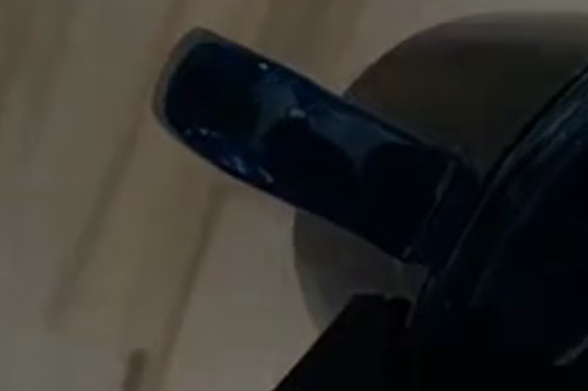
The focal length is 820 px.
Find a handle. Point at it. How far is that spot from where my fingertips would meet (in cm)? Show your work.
Where the fingertips would meet: pixel (421, 347), depth ≈ 11.0 cm
Handle: pixel (287, 156), depth ≈ 9.9 cm
Ahead = object depth - fingertip depth = 9.9 - 11.0 = -1.1 cm
Right of the fingertips ≈ -1.7 cm
Down from the fingertips ≈ -2.5 cm
Straight-line distance = sqrt(ahead^2 + right^2 + down^2) = sqrt((-1.1)^2 + (-1.7)^2 + (-2.5)^2) = 3.2 cm
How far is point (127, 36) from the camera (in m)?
0.229
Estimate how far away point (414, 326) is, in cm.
9.1
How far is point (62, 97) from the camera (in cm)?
23.1
